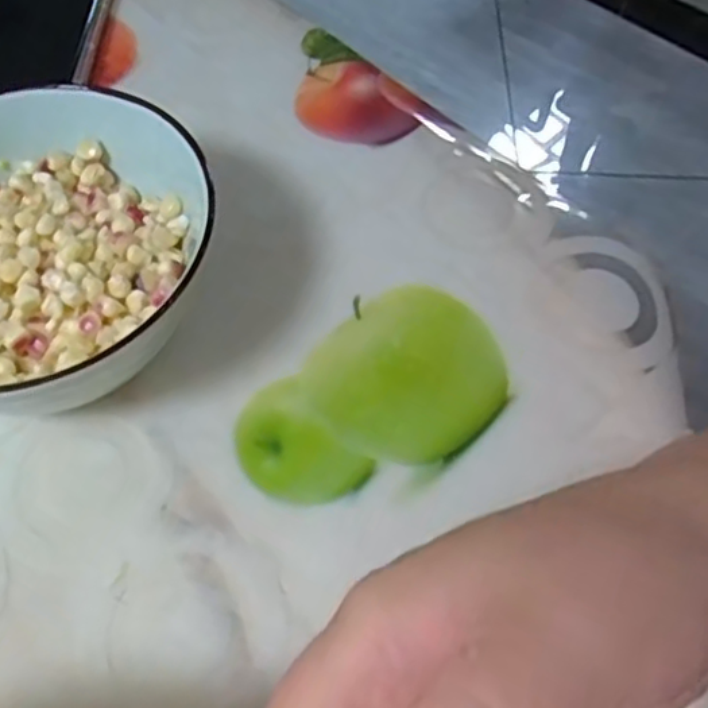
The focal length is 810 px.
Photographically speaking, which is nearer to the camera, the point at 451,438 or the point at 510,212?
the point at 451,438

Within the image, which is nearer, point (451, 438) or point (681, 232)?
point (451, 438)

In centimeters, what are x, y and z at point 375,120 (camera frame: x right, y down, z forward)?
(1.0, -10.6, 36.0)

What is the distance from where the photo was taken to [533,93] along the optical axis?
160.0cm

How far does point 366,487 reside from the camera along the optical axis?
0.273m

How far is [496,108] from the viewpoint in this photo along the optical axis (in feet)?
5.263

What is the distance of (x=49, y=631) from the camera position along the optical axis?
24.6 centimetres

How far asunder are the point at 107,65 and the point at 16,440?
19.9 centimetres

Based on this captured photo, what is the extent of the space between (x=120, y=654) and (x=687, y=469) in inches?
6.37

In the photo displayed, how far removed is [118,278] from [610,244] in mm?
193

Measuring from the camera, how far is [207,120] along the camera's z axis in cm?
35.5

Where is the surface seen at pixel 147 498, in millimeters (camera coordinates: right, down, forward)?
(-67, 46, 266)

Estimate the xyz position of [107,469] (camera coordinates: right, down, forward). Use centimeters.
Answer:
(-8.2, 3.8, 27.0)

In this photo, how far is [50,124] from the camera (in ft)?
0.922

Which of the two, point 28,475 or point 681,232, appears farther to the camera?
point 681,232

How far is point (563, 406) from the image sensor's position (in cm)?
29.2

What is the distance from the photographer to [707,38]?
173.2 centimetres

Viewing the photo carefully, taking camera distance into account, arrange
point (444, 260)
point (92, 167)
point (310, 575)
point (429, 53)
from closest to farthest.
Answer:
point (310, 575) → point (92, 167) → point (444, 260) → point (429, 53)

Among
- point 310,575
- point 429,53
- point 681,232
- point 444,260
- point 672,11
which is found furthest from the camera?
point 672,11

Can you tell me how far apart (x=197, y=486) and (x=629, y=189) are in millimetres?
1361

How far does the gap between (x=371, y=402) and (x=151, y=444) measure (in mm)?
77

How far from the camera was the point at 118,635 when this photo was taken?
0.808 ft

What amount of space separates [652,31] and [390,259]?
65.34 inches
